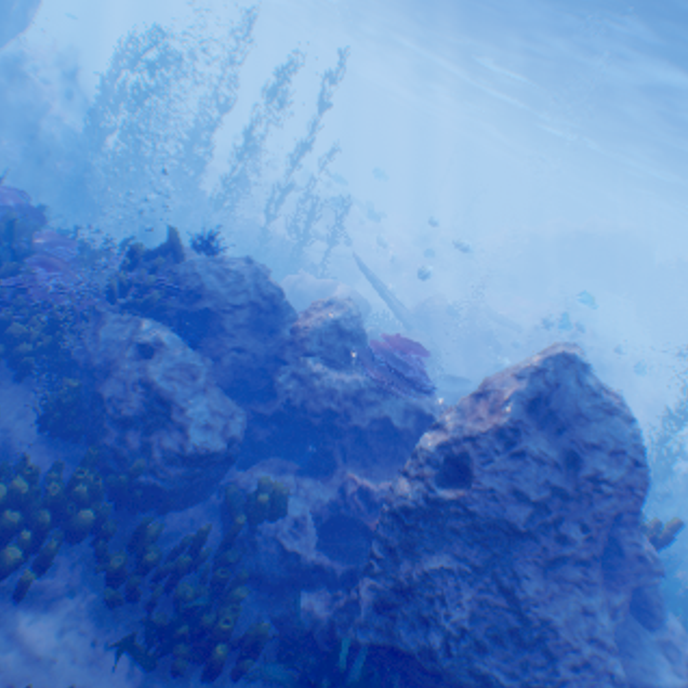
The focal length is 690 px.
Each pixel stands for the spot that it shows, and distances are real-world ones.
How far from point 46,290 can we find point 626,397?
2802 centimetres

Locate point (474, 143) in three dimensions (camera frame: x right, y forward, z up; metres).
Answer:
(14.87, 75.68, 22.68)

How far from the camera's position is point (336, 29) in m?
45.8

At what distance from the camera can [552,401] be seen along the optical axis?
7.47 metres

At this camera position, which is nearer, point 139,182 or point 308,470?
point 308,470

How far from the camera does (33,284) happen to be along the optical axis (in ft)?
31.9

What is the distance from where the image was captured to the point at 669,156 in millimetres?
34501

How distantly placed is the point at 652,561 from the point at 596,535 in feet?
5.82

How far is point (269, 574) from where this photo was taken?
27.7ft

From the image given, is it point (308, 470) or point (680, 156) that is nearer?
point (308, 470)

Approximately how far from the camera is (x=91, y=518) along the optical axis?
25.3 ft

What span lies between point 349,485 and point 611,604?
349cm

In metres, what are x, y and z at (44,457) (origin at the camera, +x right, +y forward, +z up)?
(-3.55, 8.60, -1.32)

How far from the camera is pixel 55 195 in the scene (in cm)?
2242

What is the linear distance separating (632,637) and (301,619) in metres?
4.36

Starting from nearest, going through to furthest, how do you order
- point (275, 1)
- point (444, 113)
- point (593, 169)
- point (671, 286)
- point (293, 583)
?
point (293, 583) < point (671, 286) < point (275, 1) < point (593, 169) < point (444, 113)

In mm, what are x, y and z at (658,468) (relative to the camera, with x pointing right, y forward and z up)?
(7521, 16324, -2908)

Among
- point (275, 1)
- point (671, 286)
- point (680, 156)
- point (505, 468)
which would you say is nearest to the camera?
point (505, 468)

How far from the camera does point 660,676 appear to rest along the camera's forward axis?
8369 millimetres

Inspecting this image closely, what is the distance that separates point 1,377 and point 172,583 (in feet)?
11.8

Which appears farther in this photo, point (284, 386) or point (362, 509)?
point (284, 386)

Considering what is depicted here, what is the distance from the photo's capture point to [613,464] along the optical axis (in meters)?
7.25

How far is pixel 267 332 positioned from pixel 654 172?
3691 cm
